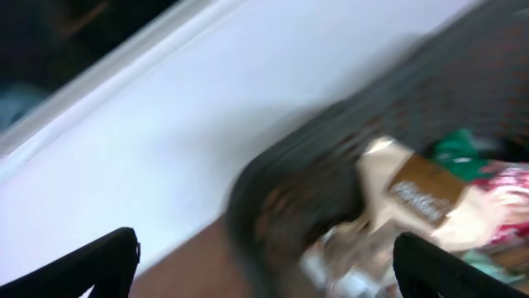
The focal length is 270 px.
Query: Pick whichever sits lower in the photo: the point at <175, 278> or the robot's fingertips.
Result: the point at <175, 278>
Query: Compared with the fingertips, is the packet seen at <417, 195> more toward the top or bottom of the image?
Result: top
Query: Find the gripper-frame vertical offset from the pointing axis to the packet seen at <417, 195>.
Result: down by 122 millimeters
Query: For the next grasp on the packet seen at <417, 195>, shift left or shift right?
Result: right
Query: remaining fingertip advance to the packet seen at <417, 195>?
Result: 198 millimeters
